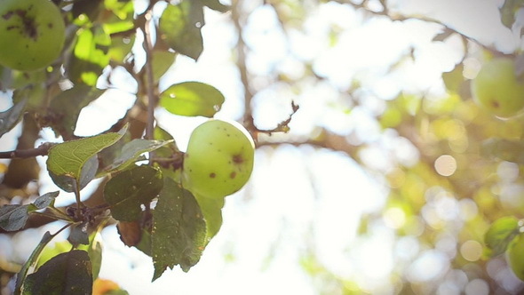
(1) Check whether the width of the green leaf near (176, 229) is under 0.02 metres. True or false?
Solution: False.
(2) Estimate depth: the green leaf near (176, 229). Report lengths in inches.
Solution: 22.8 inches.
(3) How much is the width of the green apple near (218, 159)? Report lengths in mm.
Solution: 59 millimetres.
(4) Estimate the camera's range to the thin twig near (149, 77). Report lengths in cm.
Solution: 67.6 centimetres.
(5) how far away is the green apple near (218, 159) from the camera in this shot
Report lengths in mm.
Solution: 608 millimetres.
